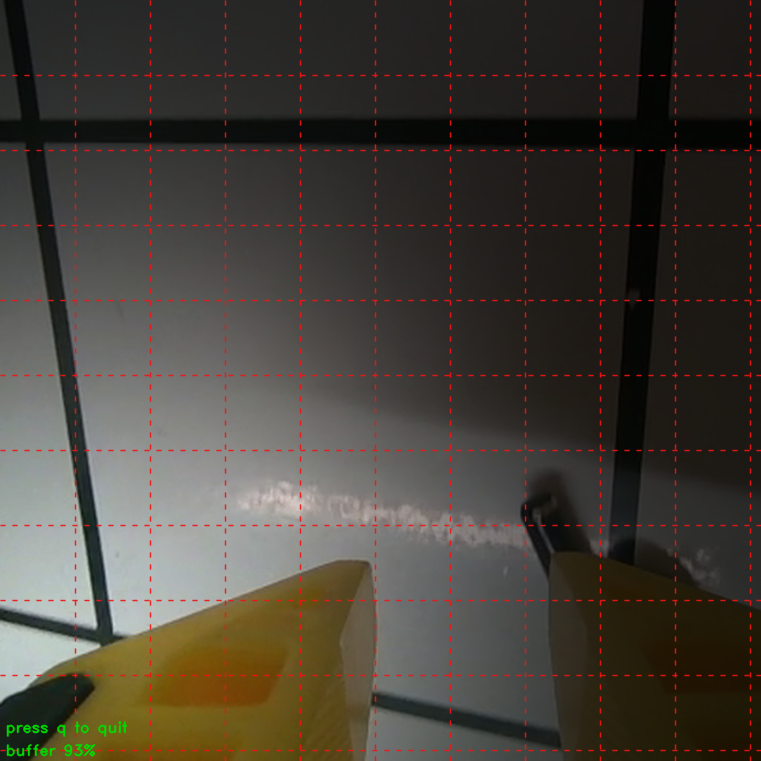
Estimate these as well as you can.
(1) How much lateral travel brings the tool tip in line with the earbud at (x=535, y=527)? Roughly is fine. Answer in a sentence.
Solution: Laterally, the earbud at (x=535, y=527) lies away from the gripper tips by 12 mm to the right.
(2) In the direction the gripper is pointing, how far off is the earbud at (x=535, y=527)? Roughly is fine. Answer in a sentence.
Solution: Measured along the approach axis, the fingertips are short of the earbud at (x=535, y=527) by 21 mm.
